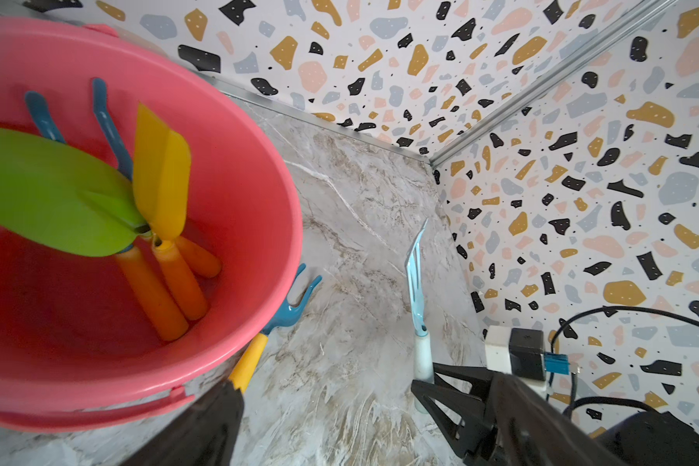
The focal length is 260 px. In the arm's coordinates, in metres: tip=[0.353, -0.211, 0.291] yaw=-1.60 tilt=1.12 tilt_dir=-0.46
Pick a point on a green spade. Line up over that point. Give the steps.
Green spade: pixel (61, 193)
Going straight down, the gripper lands at: (201, 391)
Offset right in the image ≈ -0.132 m
Offset up in the image ≈ 0.106 m
Image right, in the arm's axes = (cos(yaw), sin(yaw)) = (cos(-1.60), sin(-1.60)) = (-0.029, -1.000)
Image up, in the arm's axes = (-sin(yaw), cos(yaw)) = (1.000, -0.029)
Move = offset right · image right + offset up · image up = -0.132 · (-0.029, -1.000) + 0.106 · (1.000, -0.029) = (0.110, 0.129) m
Target = tip + move = (0.353, -0.211) + (0.110, 0.129) = (0.463, -0.082) m
Length of the move = √(0.110² + 0.129²) = 0.170 m
Lined up before moving (within 0.02 m)? 0.170 ≥ 0.02, so no
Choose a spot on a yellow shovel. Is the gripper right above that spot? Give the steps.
Yellow shovel: pixel (160, 174)
Going straight down, the gripper lands at: (201, 391)
Offset right in the image ≈ -0.089 m
Offset up in the image ≈ 0.124 m
Image right, in the arm's axes = (cos(yaw), sin(yaw)) = (cos(-1.60), sin(-1.60)) = (-0.029, -1.000)
Image up, in the arm's axes = (-sin(yaw), cos(yaw)) = (1.000, -0.029)
Move = offset right · image right + offset up · image up = -0.089 · (-0.029, -1.000) + 0.124 · (1.000, -0.029) = (0.127, 0.085) m
Target = tip + move = (0.353, -0.211) + (0.127, 0.085) = (0.480, -0.126) m
Length of the move = √(0.127² + 0.085²) = 0.153 m
Lined up (within 0.02 m)? 0.153 ≥ 0.02, so no
